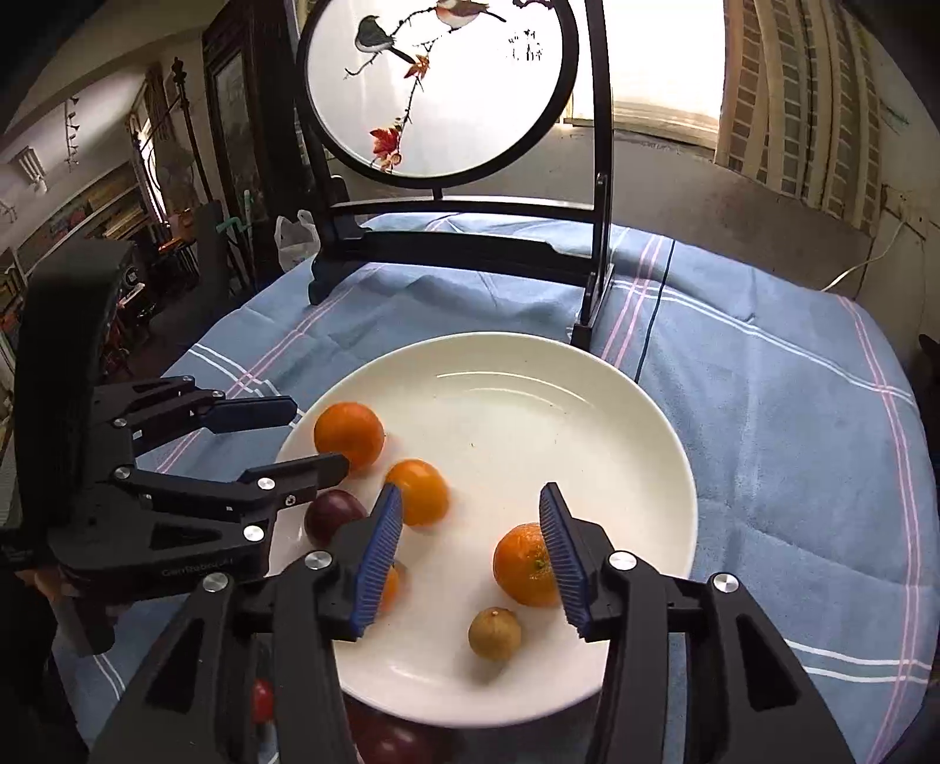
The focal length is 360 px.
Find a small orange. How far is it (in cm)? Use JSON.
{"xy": [426, 499], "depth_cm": 19.0}
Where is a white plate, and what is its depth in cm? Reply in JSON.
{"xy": [510, 415], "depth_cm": 25.4}
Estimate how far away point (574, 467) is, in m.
0.219
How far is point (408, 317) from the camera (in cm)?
36.6
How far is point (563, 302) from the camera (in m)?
0.359
